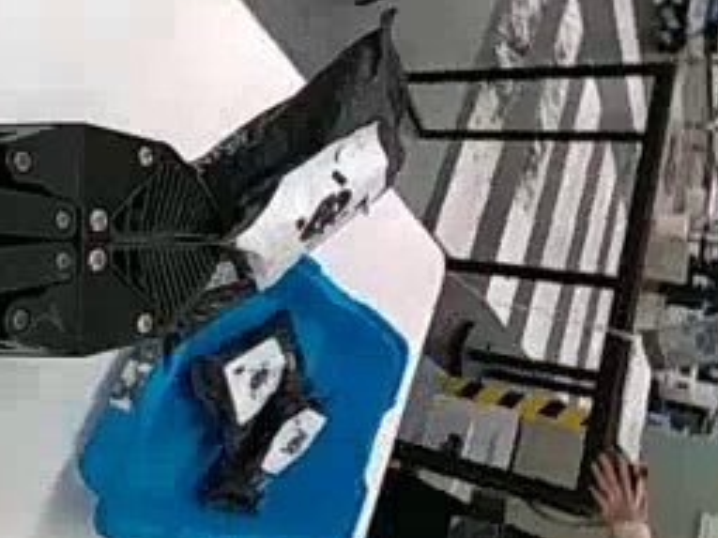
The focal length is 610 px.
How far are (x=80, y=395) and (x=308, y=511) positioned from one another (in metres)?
0.288

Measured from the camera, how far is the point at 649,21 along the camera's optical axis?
20.845ft

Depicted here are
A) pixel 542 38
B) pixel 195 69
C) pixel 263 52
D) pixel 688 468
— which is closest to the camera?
pixel 195 69

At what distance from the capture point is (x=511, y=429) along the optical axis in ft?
8.145

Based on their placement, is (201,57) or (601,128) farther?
(601,128)

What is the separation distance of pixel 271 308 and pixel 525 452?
84.51 inches

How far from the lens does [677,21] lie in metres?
6.865

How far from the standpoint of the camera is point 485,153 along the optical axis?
114.77 inches

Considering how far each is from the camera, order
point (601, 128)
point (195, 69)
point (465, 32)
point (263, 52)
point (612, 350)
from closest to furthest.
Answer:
point (195, 69) → point (263, 52) → point (612, 350) → point (465, 32) → point (601, 128)

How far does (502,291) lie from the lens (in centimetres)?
336.9

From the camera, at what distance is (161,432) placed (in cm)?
52.4

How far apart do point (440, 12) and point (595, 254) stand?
3.200 m

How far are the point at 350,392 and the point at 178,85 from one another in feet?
1.220

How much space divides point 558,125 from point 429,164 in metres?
1.797

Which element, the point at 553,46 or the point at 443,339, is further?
the point at 553,46

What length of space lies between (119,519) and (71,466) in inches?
3.01

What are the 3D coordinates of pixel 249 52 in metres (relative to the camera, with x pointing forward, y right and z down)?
(0.544, -0.097, -0.194)

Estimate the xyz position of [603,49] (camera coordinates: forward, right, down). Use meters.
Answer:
(4.616, 1.951, -1.753)

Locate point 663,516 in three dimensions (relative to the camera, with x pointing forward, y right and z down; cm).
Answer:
(214.2, 109.8, 89.6)

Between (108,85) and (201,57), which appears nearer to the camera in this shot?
(108,85)

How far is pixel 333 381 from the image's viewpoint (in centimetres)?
69.8

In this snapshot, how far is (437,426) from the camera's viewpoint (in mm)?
2589

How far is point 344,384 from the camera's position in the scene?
695 mm
